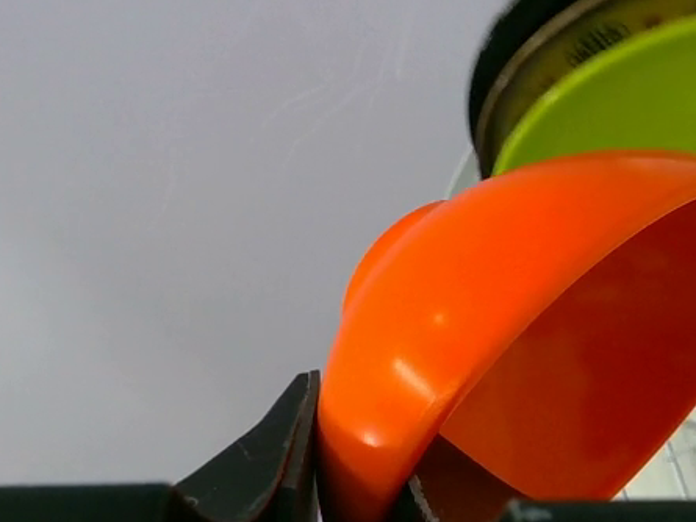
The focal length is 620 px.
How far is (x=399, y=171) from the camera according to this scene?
19.84 inches

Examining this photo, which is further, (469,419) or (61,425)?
(61,425)

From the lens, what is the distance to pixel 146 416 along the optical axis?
19.81 inches

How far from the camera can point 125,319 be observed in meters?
0.482

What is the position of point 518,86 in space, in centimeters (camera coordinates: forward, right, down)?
(23.1, 6.3, -6.4)

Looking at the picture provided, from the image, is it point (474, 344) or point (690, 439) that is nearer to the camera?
point (474, 344)

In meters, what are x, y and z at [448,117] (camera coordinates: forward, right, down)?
(0.502, 0.081, -0.115)

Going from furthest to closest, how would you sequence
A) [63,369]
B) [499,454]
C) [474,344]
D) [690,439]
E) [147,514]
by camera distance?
[63,369] → [690,439] → [499,454] → [474,344] → [147,514]

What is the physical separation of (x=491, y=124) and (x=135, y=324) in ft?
1.124

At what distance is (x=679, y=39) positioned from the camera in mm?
182

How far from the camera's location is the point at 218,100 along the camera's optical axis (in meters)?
0.460

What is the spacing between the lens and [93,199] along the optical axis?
45.6cm

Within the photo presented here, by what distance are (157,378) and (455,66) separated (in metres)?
0.347

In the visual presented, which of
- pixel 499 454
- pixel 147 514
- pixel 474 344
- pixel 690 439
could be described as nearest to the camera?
pixel 147 514

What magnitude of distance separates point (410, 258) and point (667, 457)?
0.946 ft

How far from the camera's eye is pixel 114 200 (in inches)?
18.11

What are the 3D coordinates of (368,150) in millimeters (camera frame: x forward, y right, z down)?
(495, 16, -87)

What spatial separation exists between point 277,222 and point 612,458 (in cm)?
36.5

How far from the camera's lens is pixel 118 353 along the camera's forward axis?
486 mm

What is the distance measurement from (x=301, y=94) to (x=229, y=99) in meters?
0.054

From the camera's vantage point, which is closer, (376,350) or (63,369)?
(376,350)

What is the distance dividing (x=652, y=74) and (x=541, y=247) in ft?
0.461

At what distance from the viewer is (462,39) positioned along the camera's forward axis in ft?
1.606
